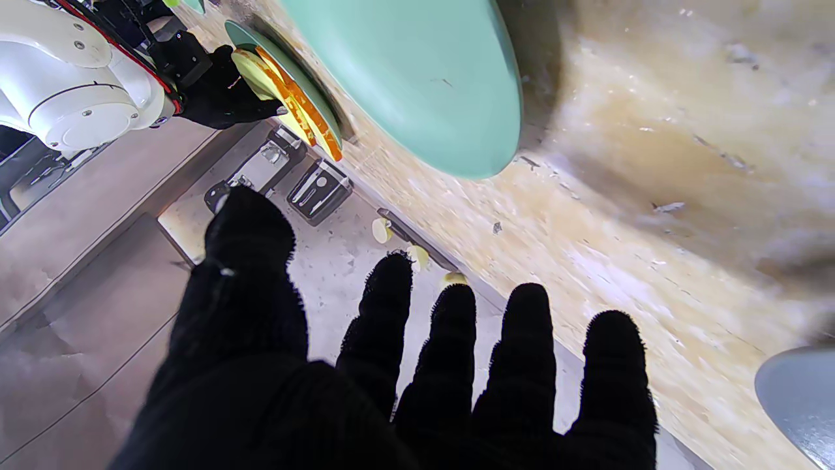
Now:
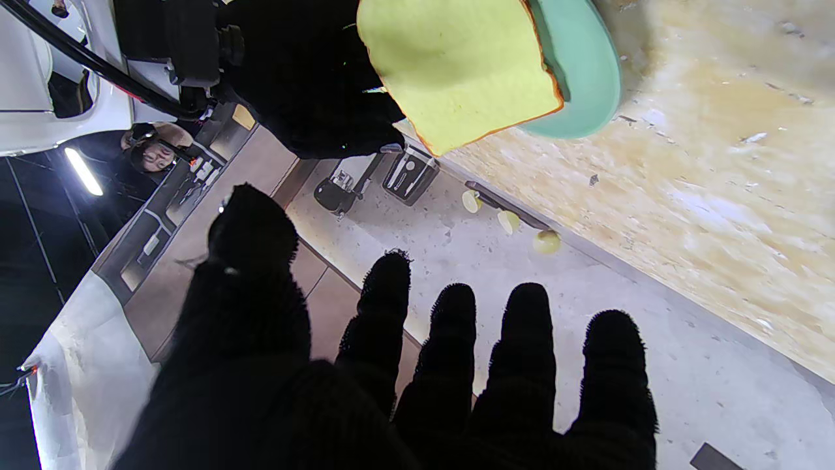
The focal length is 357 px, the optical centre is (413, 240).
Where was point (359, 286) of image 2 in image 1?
hidden
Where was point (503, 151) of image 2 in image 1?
[411, 180]
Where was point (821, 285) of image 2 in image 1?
[715, 380]
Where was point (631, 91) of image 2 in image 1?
[533, 126]
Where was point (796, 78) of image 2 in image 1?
[735, 134]
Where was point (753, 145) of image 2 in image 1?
[667, 216]
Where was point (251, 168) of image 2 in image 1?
[135, 154]
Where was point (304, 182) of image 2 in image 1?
[195, 181]
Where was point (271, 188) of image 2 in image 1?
[154, 182]
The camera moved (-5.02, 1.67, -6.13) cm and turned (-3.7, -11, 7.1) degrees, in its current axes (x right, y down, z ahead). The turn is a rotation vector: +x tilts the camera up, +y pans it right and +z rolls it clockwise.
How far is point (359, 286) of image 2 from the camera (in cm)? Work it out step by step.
Match in image 1: hidden, so can't triangulate
Depth by eye ≈ 73.1 cm
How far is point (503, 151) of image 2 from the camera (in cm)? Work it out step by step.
Match in image 1: (411, 180)
Lens distortion: small
Without the rotation = (411, 180) rotated by (3.7, 11, -7.1) degrees = (471, 151)
Disparity in x = 471 − 503 = -32 px
Pixels from centre = 471 − 413 = 58 px
Depth = (focal length × move right − pixels from centre × move ahead) ÷ disparity = (357 × (-5.02) − 58 × (-6.13)) ÷ (-32) = (-1792.14 − (-355.54)) ÷ (-32) = -1436.6 ÷ (-32) = 44.9 cm
